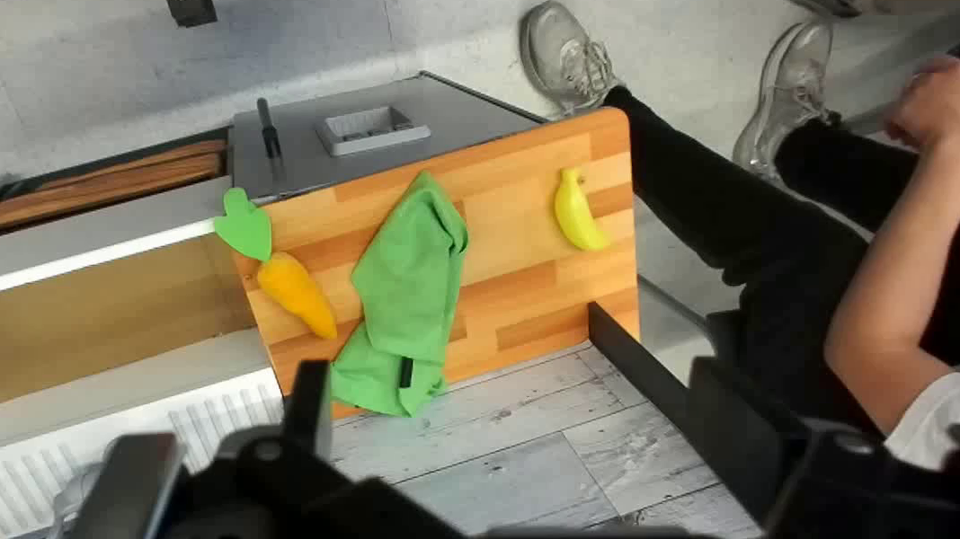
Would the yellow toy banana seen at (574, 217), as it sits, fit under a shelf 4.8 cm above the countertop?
Yes
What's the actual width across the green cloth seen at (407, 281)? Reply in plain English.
Around 10.1 cm across.
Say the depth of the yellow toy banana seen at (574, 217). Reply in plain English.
Roughly 62.0 cm.
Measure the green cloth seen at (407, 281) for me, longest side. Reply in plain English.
24.4 cm end to end.
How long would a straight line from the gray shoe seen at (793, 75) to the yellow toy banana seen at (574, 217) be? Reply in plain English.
Around 84.4 cm.
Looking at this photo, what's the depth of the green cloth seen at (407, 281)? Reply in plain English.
The depth is 61.2 cm.
